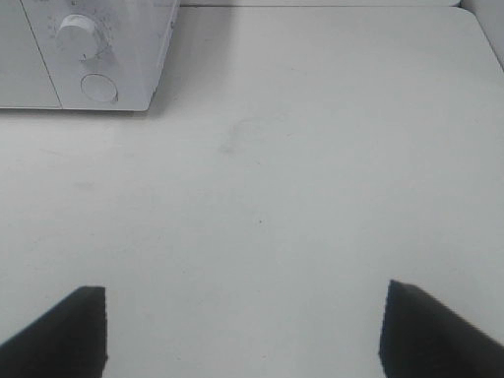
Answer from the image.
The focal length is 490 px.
The planar move that aligns the end effector with the microwave at (78, 44) is 14.2 cm left and 3.8 cm up.
The microwave at (78, 44) lies ahead of the gripper tips, along the gripper axis, by 36.5 cm.
